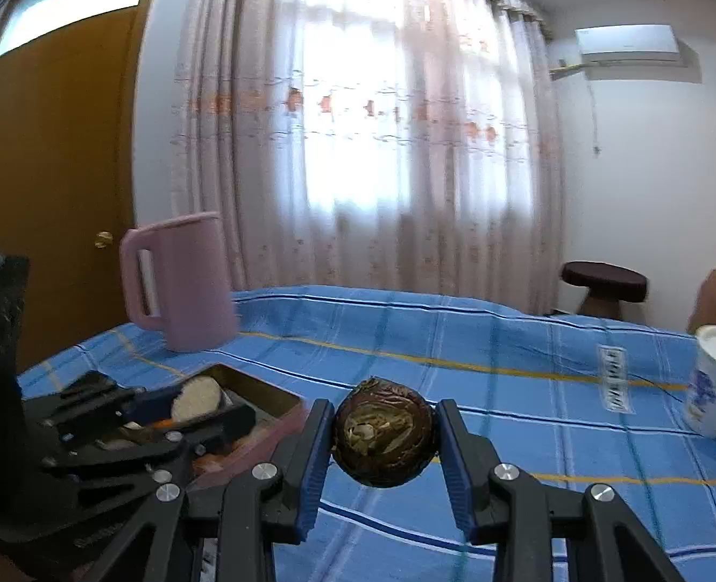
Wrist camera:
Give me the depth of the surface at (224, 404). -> ~149 mm
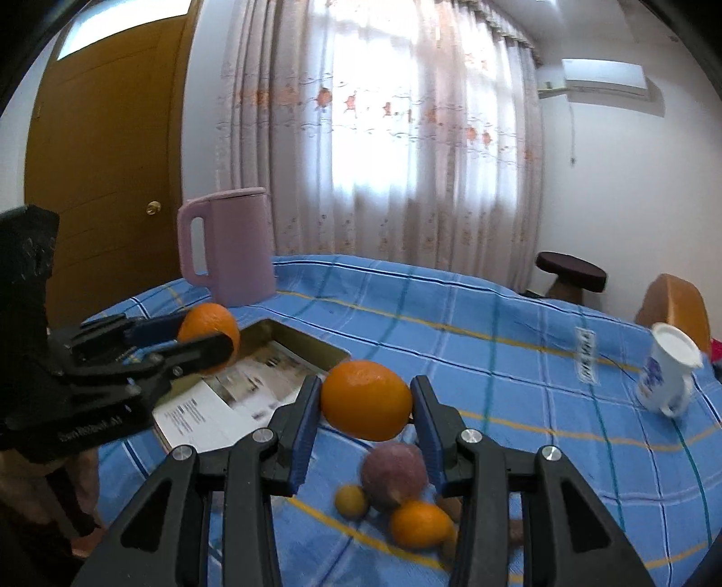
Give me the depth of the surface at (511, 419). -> ~242 mm
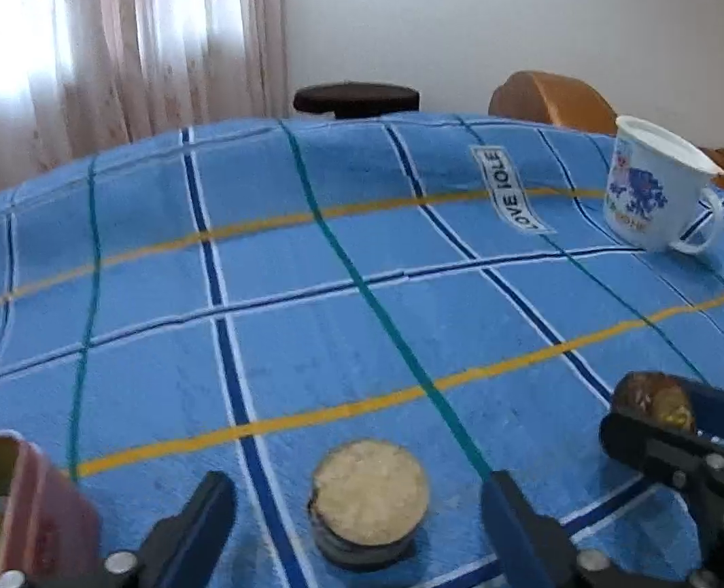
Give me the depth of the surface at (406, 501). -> ~103 mm
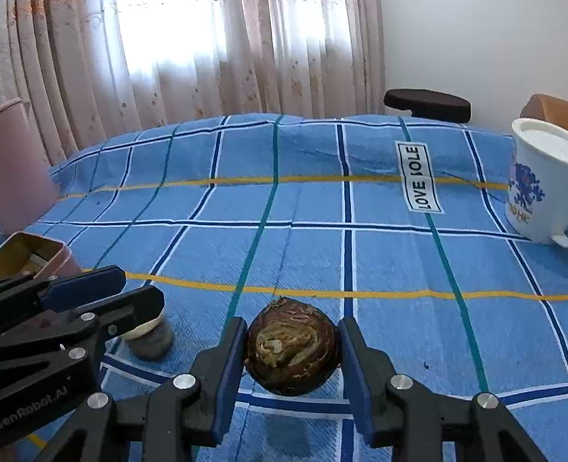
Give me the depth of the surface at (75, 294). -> ~139 mm
